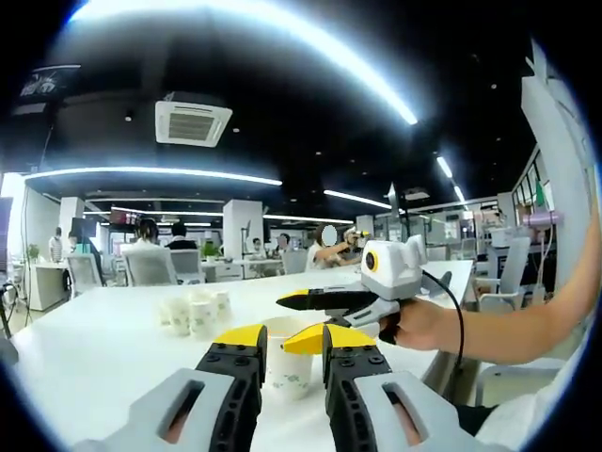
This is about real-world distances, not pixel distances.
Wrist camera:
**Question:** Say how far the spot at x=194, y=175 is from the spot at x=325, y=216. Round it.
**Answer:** 3.5 m

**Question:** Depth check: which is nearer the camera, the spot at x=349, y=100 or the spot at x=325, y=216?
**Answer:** the spot at x=349, y=100

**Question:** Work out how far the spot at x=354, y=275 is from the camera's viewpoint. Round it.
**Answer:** 1.2 m

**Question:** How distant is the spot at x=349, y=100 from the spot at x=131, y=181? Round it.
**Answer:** 4.8 m

